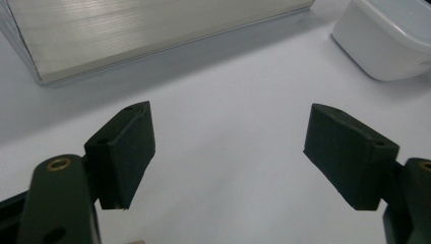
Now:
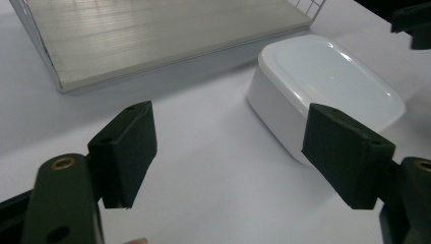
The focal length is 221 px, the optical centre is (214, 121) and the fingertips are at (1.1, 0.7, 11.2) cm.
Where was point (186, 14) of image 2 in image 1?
out of view
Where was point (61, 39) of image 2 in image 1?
[38, 26]
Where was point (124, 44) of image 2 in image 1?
[109, 30]
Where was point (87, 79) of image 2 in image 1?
[69, 70]
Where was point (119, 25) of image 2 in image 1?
[105, 10]
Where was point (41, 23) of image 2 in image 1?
[17, 10]
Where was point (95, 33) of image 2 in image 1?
[77, 19]
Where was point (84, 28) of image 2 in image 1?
[65, 14]
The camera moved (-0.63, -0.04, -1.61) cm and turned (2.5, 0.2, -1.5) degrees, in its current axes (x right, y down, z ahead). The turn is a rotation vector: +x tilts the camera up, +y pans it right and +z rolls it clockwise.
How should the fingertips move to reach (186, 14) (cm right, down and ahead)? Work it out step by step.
Match in image 1: out of view, so can't triangulate
Depth by eye ≈ 31.6 cm
Right of the camera = (x − centre x) × depth ÷ focal length = (186 − 214) × 31.6 ÷ 221 = -4.0 cm
Down from the camera = (y − centre y) × depth ÷ focal length = (14 − 121) × 31.6 ÷ 221 = -15.3 cm
From the fingertips = (right, down, depth) − fingertips = (-4.0, -15.3, 31.6) − (1.1, 0.7, 11.2) = (-5.1, -16.0, 20.4) cm
Between the fingers? no
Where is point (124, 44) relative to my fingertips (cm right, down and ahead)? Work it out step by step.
Match in image 1: (109, 30)
Lens distortion: small
With the camera's turn undone = (109, 30) rotated by (-2.5, -0.2, 1.5) degrees = (112, 38)
Shift in x = 112 − 124 = -12 px
Pixels from centre = 112 − 214 = -102 px
Depth = (focal length × move right − pixels from centre × move ahead) ÷ shift = (221 × (-0.63) − (-102) × (-1.61)) ÷ (-12) = (-139.23 − 164.22) ÷ (-12) = -303.45 ÷ (-12) = 25.3 cm
Right of the camera = (x − centre x) × depth ÷ focal length = (124 − 214) × 25.3 ÷ 221 = -10.3 cm
Down from the camera = (y − centre y) × depth ÷ focal length = (44 − 121) × 25.3 ÷ 221 = -8.8 cm
From the fingertips = (right, down, depth) − fingertips = (-10.3, -8.8, 25.3) − (1.1, 0.7, 11.2) = (-11.4, -9.5, 14.1) cm
Between the fingers? no
